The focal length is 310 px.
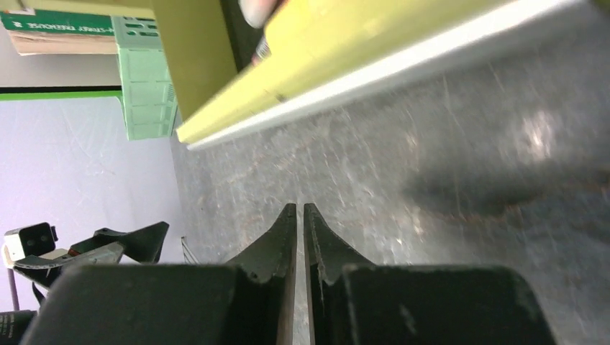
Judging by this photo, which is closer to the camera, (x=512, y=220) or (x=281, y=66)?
(x=281, y=66)

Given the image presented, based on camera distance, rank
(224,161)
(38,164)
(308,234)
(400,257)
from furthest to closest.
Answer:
(38,164) → (224,161) → (400,257) → (308,234)

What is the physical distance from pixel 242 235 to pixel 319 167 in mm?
203

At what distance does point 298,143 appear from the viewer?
8.65 inches

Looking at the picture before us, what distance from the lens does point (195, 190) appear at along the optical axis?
0.57m

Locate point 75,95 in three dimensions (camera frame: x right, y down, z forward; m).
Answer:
(-0.354, -0.120, 0.478)

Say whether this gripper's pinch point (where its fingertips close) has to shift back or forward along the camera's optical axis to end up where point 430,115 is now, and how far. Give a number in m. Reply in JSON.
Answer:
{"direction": "back", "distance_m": 0.024}

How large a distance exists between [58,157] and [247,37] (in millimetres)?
710

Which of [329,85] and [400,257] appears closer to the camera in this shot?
[329,85]

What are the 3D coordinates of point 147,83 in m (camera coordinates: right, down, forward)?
(-0.247, -0.142, 0.489)

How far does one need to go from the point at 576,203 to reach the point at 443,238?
4.9 cm

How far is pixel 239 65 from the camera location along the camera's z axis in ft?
0.81

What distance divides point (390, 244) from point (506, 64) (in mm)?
94

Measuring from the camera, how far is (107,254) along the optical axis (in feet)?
1.16

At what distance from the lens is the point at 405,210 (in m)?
0.14

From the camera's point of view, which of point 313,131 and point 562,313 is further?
point 313,131

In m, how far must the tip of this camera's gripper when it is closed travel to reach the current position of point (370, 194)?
0.04

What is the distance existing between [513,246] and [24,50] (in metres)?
0.57

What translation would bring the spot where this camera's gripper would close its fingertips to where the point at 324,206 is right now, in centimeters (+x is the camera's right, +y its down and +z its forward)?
(1.6, 0.5, 5.4)

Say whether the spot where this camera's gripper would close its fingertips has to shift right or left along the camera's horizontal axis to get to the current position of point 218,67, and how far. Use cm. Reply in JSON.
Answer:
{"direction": "left", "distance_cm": 6.6}

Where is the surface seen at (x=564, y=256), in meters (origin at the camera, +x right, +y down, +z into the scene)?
(0.079, 0.025, 0.093)

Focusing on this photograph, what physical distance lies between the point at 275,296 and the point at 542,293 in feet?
0.33

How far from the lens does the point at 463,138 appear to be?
0.376 feet

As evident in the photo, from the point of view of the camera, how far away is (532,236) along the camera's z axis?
0.328 feet

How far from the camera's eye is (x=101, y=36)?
43.0cm

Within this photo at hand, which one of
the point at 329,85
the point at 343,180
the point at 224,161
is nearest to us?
the point at 329,85

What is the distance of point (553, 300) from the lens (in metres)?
0.10
